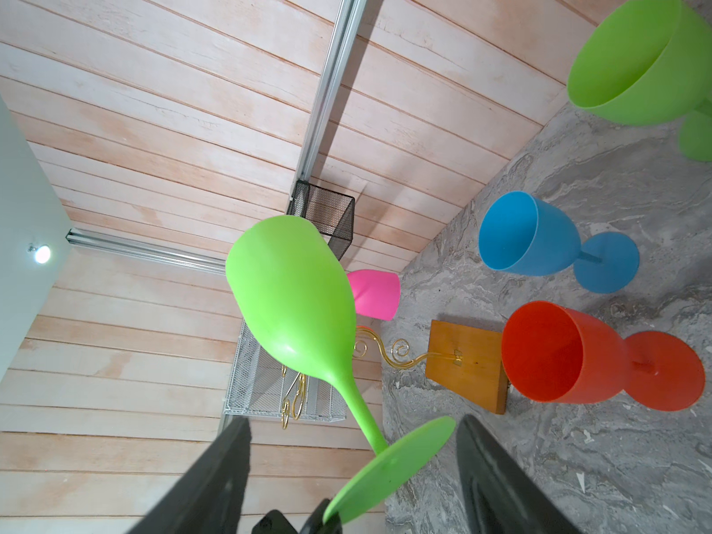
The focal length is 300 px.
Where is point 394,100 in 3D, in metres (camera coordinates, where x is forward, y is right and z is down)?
(0.525, 0.068, -0.277)

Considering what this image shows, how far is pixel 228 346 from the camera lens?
34.48 inches

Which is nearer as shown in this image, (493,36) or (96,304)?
(493,36)

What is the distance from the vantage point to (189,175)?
68.6cm

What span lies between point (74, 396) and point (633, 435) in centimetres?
105.9

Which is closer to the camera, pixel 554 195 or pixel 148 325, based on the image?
pixel 554 195

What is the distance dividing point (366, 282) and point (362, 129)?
28.3 centimetres

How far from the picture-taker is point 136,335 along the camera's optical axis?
0.81 meters

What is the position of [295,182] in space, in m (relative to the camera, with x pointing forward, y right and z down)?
(0.629, -0.130, -0.169)

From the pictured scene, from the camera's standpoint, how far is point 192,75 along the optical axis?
0.51 metres

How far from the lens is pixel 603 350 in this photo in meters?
0.24

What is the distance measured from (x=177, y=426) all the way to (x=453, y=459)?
26.25 inches

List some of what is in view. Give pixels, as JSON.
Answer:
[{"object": "red glass", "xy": [564, 356]}]

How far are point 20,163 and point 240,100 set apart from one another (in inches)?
21.45

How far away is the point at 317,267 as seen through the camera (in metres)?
0.19

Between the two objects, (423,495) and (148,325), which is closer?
(423,495)

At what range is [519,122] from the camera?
21.31 inches

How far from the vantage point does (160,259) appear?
0.89 meters
